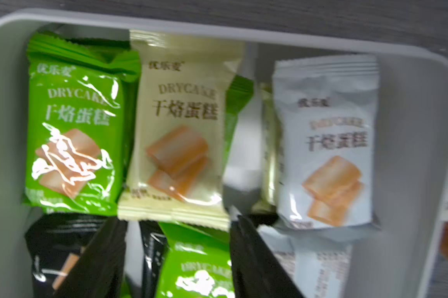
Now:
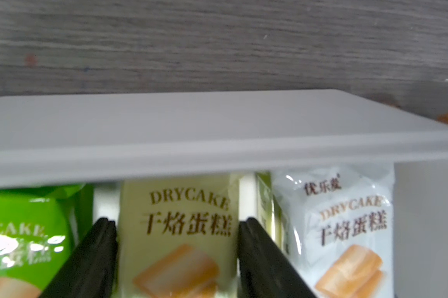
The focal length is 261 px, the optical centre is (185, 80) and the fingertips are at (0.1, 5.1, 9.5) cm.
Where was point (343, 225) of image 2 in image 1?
[329, 137]
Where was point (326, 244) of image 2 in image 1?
[313, 150]
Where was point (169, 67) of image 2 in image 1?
[201, 11]
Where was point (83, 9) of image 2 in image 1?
out of view
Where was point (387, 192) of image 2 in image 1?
[369, 117]
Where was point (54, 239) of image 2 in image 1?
[113, 111]
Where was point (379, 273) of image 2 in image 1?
[358, 183]
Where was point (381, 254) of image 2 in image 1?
[361, 168]
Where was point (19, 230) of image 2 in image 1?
[92, 97]
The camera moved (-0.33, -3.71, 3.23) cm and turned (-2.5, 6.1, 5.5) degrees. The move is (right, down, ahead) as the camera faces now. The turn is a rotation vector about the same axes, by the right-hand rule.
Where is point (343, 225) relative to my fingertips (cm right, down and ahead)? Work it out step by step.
Match in image 1: (329, 137)
Lens distortion: small
Corrected for the turn = (329, 137) rotated by (2.5, -6.1, -5.5) degrees = (298, 111)
Disparity in y = 111 - 225 = -114 px
Pixels from centre = 111 - 80 = 31 px
Depth = (focal length * move down - pixels from centre * move ahead) / disparity = (261 * (-3.71) - 31 * 3.23) / (-114) = (-968.31 - 100.13) / (-114) = -1068.44 / (-114) = 9.4 cm
Right of the camera ≈ 5.7 cm
Down from the camera ≈ 4.9 cm
Offset = (right, down, depth) - fingertips = (5.7, 4.9, 9.4) - (0.1, 5.1, 9.5) = (5.6, -0.2, -0.1) cm
Is that point where the fingertips would close? no
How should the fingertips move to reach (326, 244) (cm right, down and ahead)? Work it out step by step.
Match in image 1: (313, 150)
Lens distortion: small
Corrected for the turn = (313, 150) rotated by (2.5, -6.1, -5.5) degrees = (284, 125)
Disparity in y = 125 - 244 = -119 px
Pixels from centre = 125 - 80 = 45 px
Depth = (focal length * move down - pixels from centre * move ahead) / disparity = (261 * (-3.71) - 45 * 3.23) / (-119) = (-968.31 - 145.35) / (-119) = -1113.66 / (-119) = 9.4 cm
Right of the camera ≈ 5.1 cm
Down from the camera ≈ 5.5 cm
Offset = (right, down, depth) - fingertips = (5.1, 5.5, 9.4) - (0.1, 5.1, 9.5) = (5.0, 0.4, -0.1) cm
Is that point where the fingertips would close? maybe
